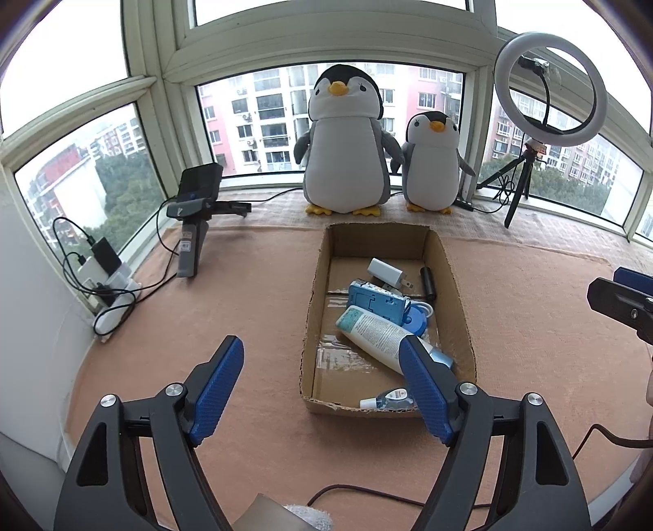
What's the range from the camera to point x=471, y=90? Somewhere near 0.348 m.
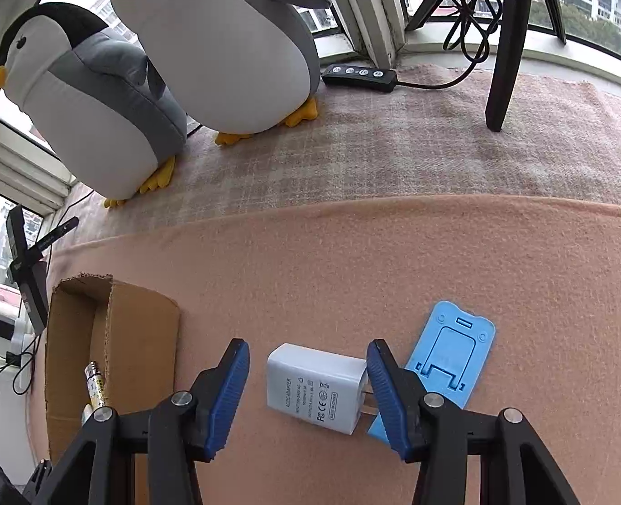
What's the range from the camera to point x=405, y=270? Somewhere near 0.143 m.
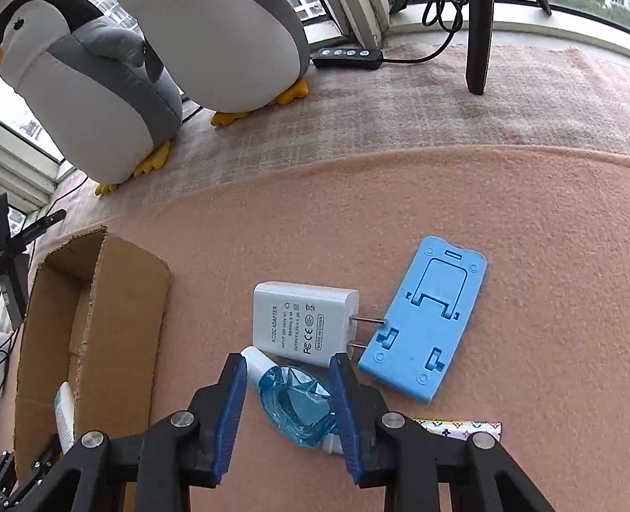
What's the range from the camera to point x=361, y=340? Somewhere near 0.134 m.
